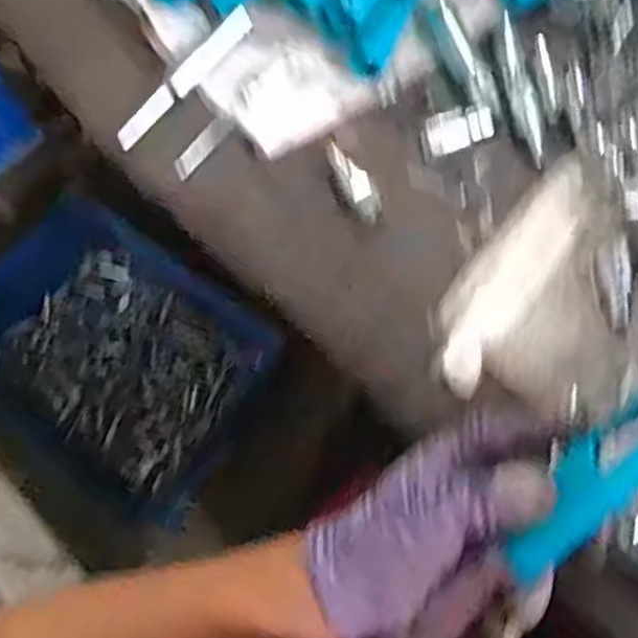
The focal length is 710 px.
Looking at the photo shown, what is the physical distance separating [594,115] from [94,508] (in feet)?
2.604

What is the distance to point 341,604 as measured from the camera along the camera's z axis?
1.109 ft

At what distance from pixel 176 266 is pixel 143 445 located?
0.264 metres

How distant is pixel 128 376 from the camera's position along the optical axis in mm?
1048

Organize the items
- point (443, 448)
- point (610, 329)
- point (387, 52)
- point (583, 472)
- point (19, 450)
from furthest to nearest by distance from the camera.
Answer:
point (19, 450) > point (387, 52) > point (610, 329) > point (443, 448) > point (583, 472)

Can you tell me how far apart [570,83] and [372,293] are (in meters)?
0.215

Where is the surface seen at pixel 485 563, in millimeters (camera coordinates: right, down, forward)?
(77, 111, 336)

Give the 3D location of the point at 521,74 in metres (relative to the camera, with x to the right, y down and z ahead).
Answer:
(0.150, -0.181, 0.507)

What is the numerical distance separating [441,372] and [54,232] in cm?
79.4

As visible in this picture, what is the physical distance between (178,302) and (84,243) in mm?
176

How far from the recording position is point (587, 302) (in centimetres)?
45.7

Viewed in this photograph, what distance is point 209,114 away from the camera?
52.2cm

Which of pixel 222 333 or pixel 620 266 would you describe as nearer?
pixel 620 266

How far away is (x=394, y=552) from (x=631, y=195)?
28.6cm

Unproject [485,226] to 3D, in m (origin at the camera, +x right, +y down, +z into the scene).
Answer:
(0.114, -0.064, 0.478)

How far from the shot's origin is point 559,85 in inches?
19.69

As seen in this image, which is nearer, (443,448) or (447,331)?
(443,448)

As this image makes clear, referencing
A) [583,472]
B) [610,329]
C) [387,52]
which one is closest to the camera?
[583,472]

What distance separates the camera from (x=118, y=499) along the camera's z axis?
98.5cm

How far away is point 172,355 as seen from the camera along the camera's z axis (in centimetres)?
105.3

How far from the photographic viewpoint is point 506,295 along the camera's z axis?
46.2cm

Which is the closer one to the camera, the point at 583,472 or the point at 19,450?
the point at 583,472

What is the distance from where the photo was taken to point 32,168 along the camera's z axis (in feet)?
3.334
